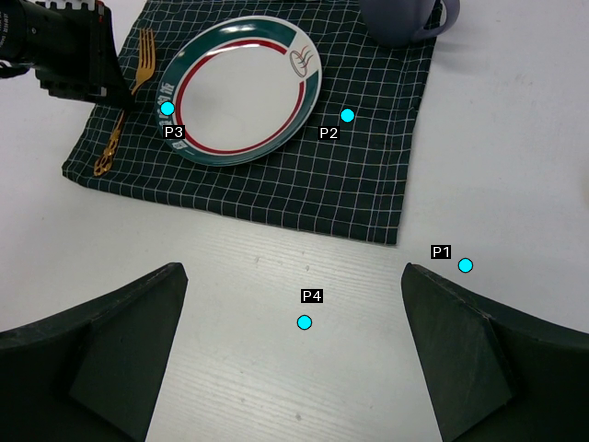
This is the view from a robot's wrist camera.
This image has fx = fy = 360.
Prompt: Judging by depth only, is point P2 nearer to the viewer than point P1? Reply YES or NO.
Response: NO

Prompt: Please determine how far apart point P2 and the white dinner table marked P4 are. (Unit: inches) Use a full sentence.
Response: The distance separating point P2 and the white dinner table marked P4 is roughly 8.5 in.

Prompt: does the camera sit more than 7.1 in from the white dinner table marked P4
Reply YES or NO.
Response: YES

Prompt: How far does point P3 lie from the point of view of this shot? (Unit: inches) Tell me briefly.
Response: The depth of point P3 is 16.9 in.

